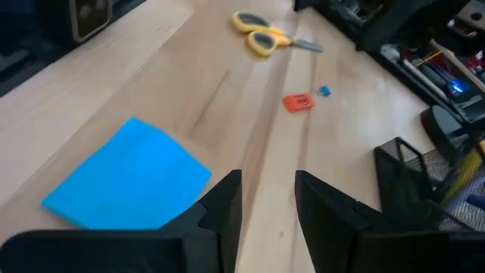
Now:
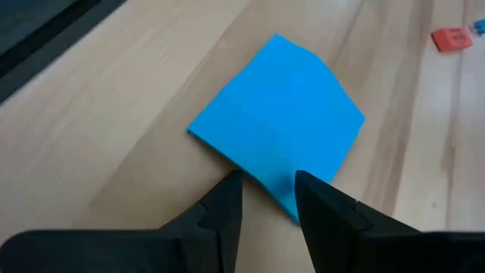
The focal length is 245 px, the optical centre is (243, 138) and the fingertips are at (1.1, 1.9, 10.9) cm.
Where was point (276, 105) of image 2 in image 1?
[128, 174]
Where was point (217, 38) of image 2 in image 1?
[81, 125]
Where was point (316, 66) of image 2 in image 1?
[165, 139]
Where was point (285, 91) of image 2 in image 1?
[138, 162]
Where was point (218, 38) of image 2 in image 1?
[81, 125]
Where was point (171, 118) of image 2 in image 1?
[26, 197]
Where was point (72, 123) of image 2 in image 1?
out of view
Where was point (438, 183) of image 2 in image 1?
[286, 215]
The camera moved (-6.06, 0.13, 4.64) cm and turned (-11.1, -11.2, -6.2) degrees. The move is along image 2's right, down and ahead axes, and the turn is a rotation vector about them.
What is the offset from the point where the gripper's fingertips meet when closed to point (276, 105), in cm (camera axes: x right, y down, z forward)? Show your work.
Same point in image 1: (128, 174)
Lens distortion: small
With the camera's turn undone = (128, 174) rotated by (11.1, 11.2, 6.2) degrees = (182, 116)
Shift in x = 182 - 276 = -94 px
Pixels from centre = 182 - 243 = -61 px
Depth = (focal length × move right - pixels from centre × move ahead) / shift = (245 × (-6.06) - (-61) × 4.64) / (-94) = (-1484.7 - (-283.04)) / (-94) = -1201.66 / (-94) = 12.8 cm
Right of the camera = (x - centre x) × depth / focal length = (276 - 243) × 12.8 / 245 = 1.7 cm
Down from the camera = (y - centre y) × depth / focal length = (105 - 138) × 12.8 / 245 = -1.7 cm
Offset = (right, down, depth) - fingertips = (1.7, -1.7, 12.8) - (1.1, 1.9, 10.9) = (0.6, -3.6, 1.9) cm
If I closed now, would that point be between the fingertips? no
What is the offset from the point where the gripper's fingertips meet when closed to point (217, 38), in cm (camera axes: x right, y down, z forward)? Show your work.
Same point in image 1: (81, 125)
Lens distortion: small
With the camera's turn undone = (81, 125) rotated by (11.1, 11.2, 6.2) degrees = (143, 66)
Shift in x = 143 - 217 = -74 px
Pixels from centre = 143 - 243 = -100 px
Depth = (focal length × move right - pixels from centre × move ahead) / shift = (245 × (-6.06) - (-100) × 4.64) / (-74) = (-1484.7 - (-464)) / (-74) = -1020.7 / (-74) = 13.8 cm
Right of the camera = (x - centre x) × depth / focal length = (217 - 243) × 13.8 / 245 = -1.5 cm
Down from the camera = (y - centre y) × depth / focal length = (38 - 138) × 13.8 / 245 = -5.6 cm
Offset = (right, down, depth) - fingertips = (-1.5, -5.6, 13.8) - (1.1, 1.9, 10.9) = (-2.6, -7.5, 2.9) cm
If I closed now, would that point be between the fingertips? no
